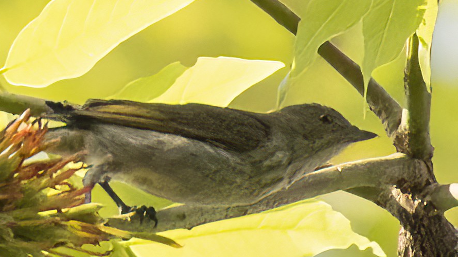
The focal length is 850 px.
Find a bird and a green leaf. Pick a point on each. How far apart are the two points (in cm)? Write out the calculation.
Bird: pixel (199, 147), depth ≈ 27.3 cm
Green leaf: pixel (250, 244), depth ≈ 28.7 cm
Difference across the image ≈ 3.6 cm
Depth difference = 28.7 - 27.3 = 1.4 cm
Straight-line distance = sqrt(difference across the image^2 + depth difference^2) = sqrt(3.6^2 + 1.4^2) = 3.9 cm
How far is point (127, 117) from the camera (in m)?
0.261
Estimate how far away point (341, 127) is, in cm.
29.7
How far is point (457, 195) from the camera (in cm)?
26.0
